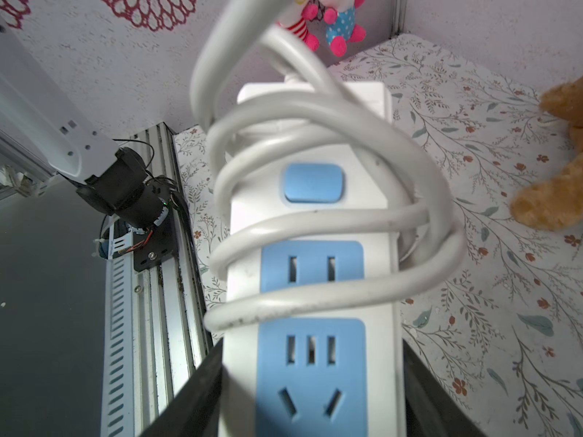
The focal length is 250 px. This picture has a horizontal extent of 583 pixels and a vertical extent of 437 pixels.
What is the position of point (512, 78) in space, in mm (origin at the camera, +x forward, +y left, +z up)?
(508, -504, 298)

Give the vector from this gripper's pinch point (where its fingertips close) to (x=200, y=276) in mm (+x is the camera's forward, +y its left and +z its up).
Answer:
(306, 150, -36)

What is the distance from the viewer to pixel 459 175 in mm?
386

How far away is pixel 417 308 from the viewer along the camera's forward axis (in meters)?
0.299

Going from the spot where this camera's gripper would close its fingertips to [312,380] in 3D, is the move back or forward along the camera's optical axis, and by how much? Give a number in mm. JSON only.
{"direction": "back", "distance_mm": 25}

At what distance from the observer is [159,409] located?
311 mm

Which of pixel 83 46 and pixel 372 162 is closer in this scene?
pixel 372 162

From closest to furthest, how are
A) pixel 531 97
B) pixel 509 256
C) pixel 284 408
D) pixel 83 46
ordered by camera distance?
pixel 284 408 < pixel 509 256 < pixel 531 97 < pixel 83 46

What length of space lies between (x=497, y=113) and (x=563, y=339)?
1.258ft

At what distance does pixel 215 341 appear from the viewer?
13.29 inches

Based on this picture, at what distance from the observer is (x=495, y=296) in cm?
28.3

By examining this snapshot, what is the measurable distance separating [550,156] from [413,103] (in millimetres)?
258

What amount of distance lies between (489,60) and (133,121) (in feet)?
2.926

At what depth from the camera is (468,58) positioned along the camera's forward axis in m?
0.576

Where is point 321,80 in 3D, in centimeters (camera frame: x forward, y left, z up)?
(7.1, -0.9, 3.8)

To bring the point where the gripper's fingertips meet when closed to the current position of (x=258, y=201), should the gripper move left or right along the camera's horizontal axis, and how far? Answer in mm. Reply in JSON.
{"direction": "left", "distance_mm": 20}

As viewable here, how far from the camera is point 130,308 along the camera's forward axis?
0.395 metres

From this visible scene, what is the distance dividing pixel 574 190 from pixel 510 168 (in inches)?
4.26

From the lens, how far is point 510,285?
28.4 centimetres

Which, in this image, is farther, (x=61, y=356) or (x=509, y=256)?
(x=61, y=356)

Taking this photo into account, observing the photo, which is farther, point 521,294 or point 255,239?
point 521,294

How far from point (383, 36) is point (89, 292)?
93.8cm

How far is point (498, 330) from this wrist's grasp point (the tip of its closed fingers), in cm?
29.6

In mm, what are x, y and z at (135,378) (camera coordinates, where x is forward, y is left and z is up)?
(337, 199, -192)

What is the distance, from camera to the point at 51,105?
0.292 m

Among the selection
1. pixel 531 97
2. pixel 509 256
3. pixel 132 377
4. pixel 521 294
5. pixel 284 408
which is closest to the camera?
pixel 284 408

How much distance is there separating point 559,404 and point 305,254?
0.339 m
